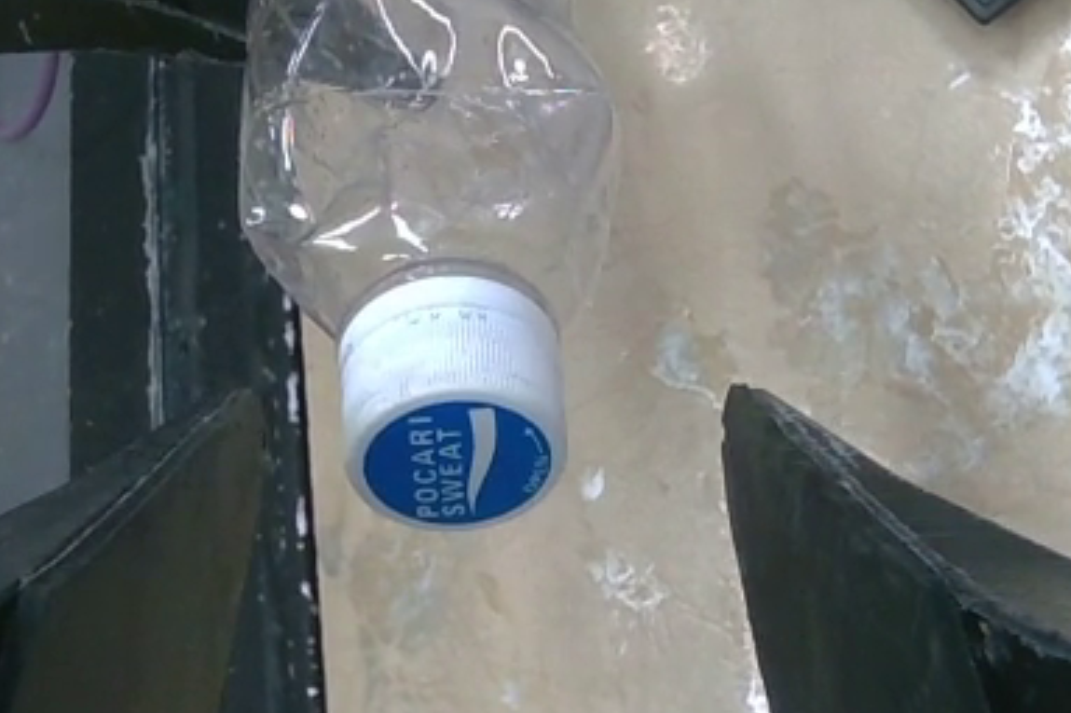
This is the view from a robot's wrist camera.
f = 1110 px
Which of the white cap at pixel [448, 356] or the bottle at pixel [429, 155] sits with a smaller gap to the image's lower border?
The white cap
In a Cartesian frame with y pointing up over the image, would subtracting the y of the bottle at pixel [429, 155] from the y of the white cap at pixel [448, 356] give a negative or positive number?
Negative
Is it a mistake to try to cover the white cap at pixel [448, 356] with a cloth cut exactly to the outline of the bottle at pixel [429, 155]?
No
